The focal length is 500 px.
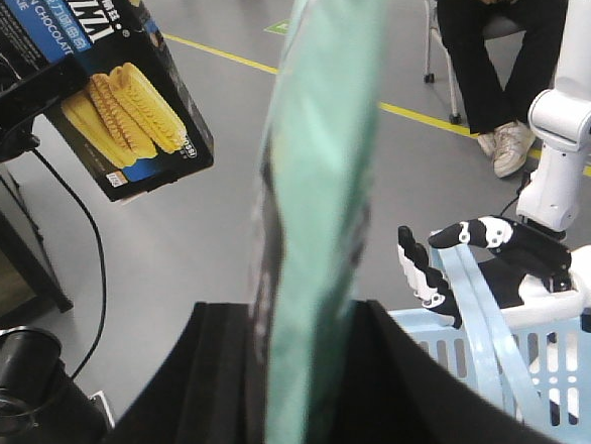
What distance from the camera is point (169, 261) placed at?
2.03 m

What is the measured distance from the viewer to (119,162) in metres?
0.32

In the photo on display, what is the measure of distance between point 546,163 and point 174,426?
2.826ft

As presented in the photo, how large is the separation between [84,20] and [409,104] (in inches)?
99.36

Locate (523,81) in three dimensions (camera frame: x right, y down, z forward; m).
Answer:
(0.900, -0.557, 1.977)

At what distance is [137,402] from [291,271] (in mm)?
34

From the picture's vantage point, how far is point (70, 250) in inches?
89.26

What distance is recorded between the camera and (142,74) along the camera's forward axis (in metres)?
0.29

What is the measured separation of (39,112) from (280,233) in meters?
0.27

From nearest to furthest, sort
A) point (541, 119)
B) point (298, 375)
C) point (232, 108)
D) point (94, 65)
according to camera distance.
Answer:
point (298, 375) → point (94, 65) → point (541, 119) → point (232, 108)

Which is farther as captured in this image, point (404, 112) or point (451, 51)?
point (404, 112)

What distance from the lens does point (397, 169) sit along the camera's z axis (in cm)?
219.2

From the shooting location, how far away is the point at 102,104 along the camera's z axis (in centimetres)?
29.7

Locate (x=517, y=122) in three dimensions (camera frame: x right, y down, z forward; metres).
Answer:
(0.886, -0.398, 2.002)

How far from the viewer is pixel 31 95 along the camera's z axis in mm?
278

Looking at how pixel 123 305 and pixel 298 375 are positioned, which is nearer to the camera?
pixel 298 375

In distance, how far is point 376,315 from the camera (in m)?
0.10

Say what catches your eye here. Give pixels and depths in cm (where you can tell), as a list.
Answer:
- light blue basket (526,365)
- mint-green snack pouch (320,171): 6.6 cm
